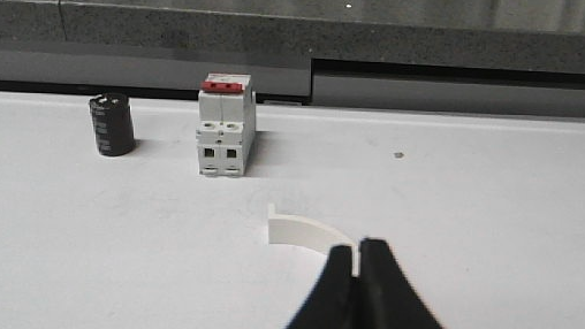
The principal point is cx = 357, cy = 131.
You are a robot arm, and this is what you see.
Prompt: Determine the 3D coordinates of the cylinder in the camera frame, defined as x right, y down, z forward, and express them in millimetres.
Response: (-201, -18, 462)

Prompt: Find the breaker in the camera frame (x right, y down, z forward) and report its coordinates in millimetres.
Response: (-103, -22, 450)

